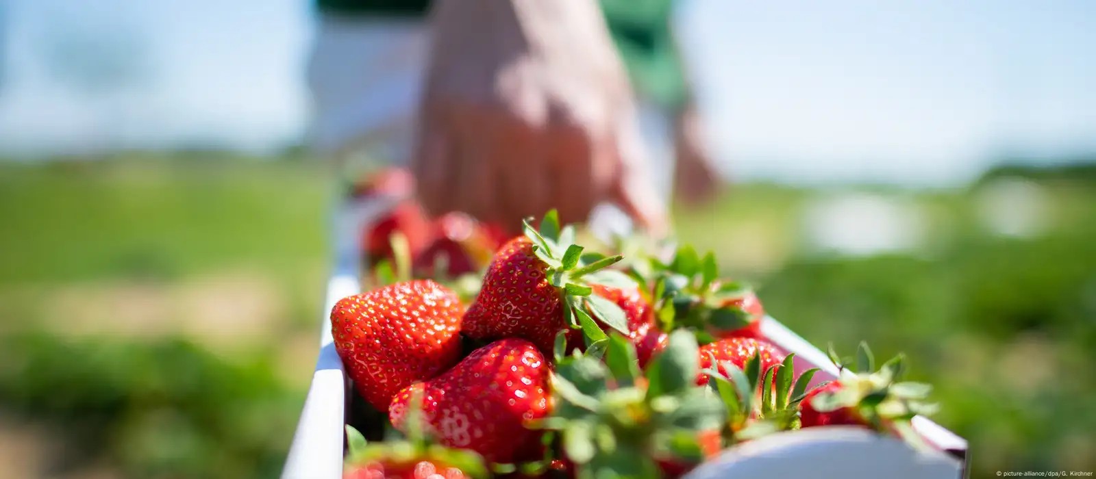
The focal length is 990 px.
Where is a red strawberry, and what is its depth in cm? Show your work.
Position in the image: (538, 293)
Edge pixels: (468, 308), (619, 258)
Apparent size = sqrt((619 - 468)^2 + (308 - 258)^2) = 159 px
True size ≈ 4.5 cm
Distance = focal length * true size / apparent size = 990 * 4.5 / 159 = 28.0 cm
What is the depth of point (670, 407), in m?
0.226
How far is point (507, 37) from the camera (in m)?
0.379
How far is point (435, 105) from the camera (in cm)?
37.7
